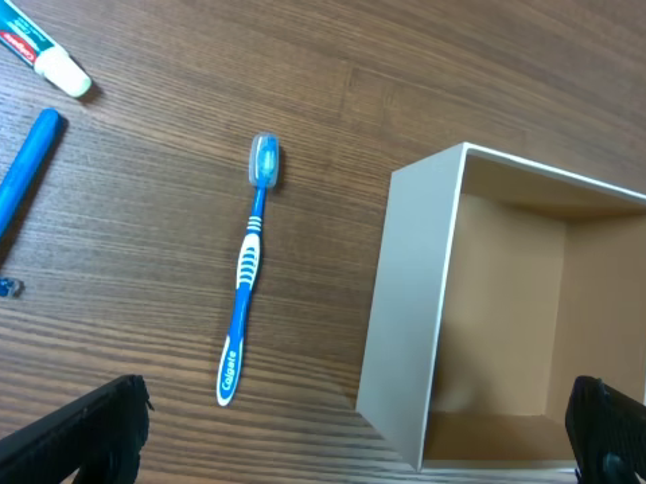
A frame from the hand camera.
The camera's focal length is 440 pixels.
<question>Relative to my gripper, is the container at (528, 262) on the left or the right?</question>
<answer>Right, as far as I can tell.</answer>
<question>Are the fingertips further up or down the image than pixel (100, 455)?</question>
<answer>The fingertips are further up in the image.</answer>
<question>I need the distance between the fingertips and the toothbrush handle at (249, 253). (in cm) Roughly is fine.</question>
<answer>21 centimeters from the fingertips.</answer>
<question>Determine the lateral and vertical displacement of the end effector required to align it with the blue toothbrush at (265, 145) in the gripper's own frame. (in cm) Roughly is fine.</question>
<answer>Needs 6 centimeters left and 0 centimeters up to point at the blue toothbrush at (265, 145).</answer>
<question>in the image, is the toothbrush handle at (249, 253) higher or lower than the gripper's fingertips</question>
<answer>The toothbrush handle at (249, 253) is higher in the image.</answer>
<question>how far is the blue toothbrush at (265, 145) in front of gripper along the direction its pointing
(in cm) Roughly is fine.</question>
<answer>22 centimeters along the approach axis.</answer>
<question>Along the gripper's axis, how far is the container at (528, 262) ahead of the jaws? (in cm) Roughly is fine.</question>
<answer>About 27 centimeters along the axis.</answer>
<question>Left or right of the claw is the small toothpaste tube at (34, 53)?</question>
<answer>I'm going with left.</answer>
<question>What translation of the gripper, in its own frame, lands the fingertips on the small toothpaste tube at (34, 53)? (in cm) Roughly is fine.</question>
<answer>In the gripper's own frame, the offset from the fingertips to the small toothpaste tube at (34, 53) is 19 centimeters left, 6 centimeters up and 20 centimeters forward.</answer>
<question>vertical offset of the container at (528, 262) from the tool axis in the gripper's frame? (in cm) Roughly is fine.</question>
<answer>For the arm to point straight at the container at (528, 262), its up/down shift in the gripper frame is 11 centimeters down.</answer>
